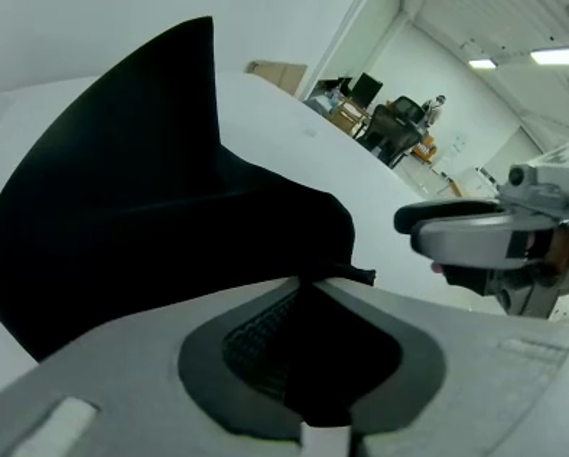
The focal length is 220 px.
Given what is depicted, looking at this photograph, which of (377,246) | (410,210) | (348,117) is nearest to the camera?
(410,210)

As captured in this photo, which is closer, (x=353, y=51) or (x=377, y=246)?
(x=377, y=246)

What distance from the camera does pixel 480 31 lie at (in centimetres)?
175.9

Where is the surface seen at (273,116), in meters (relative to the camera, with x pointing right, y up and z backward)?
(-0.024, 0.214, -0.384)

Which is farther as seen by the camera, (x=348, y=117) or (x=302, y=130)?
(x=348, y=117)

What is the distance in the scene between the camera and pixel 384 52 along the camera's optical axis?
3.281 metres

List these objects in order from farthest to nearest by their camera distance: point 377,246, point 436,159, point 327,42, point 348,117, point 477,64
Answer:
point 436,159 > point 477,64 > point 348,117 > point 327,42 > point 377,246

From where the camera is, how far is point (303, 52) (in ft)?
3.093

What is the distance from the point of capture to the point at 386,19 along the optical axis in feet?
7.844

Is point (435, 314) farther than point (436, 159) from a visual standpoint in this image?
No

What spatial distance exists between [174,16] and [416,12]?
200.84 inches

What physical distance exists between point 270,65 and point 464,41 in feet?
15.434

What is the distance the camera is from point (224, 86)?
0.382 m

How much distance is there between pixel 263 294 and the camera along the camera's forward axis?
0.099 metres

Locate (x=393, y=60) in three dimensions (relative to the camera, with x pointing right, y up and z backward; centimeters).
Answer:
(227.9, 342.3, -330.0)

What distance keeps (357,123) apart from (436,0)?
118.89 inches

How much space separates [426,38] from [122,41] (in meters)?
5.408

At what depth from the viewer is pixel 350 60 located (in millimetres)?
2563

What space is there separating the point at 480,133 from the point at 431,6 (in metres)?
3.057

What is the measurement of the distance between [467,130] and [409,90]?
1714 mm

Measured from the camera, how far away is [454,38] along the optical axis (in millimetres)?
2478

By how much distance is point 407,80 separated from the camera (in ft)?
11.302

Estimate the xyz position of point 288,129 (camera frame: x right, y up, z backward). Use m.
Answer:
(0.004, 0.182, -0.374)
